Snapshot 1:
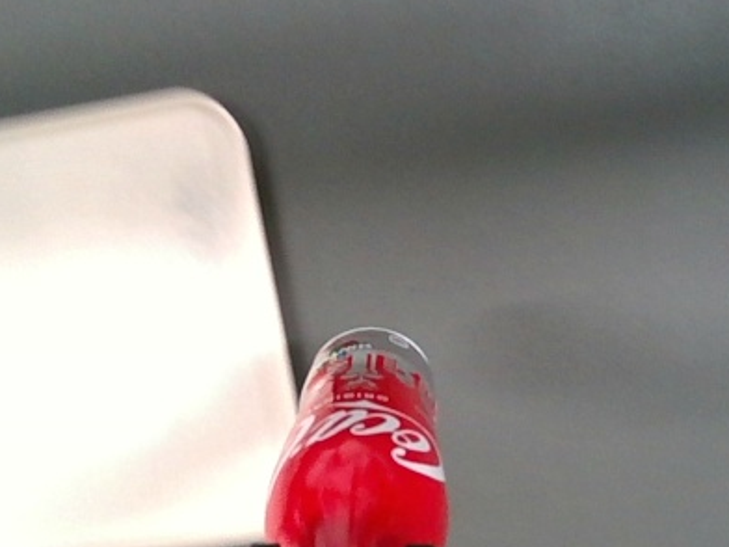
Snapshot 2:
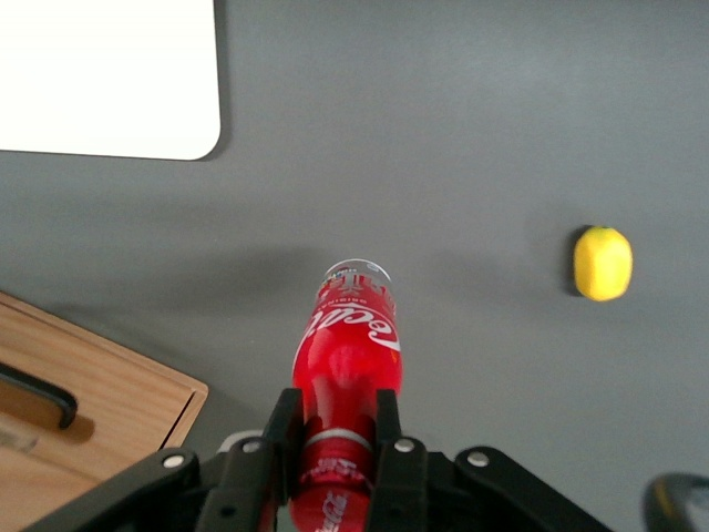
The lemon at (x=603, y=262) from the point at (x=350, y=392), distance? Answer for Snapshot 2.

0.368 m.

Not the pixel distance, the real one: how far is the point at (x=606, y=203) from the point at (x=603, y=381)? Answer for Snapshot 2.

0.231 m.

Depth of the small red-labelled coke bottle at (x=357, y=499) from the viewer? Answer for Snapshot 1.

0.166 m.

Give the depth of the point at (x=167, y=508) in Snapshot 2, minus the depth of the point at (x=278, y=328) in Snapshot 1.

-0.325 m.

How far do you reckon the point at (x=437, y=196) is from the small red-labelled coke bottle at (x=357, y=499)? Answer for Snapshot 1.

0.269 m.

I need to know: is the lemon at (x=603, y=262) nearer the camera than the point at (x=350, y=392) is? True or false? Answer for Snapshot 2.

False.

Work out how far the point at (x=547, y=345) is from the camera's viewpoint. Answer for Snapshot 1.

0.420 m.

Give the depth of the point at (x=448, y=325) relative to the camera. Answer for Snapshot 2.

0.497 m.

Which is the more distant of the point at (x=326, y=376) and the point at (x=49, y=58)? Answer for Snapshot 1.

The point at (x=49, y=58).

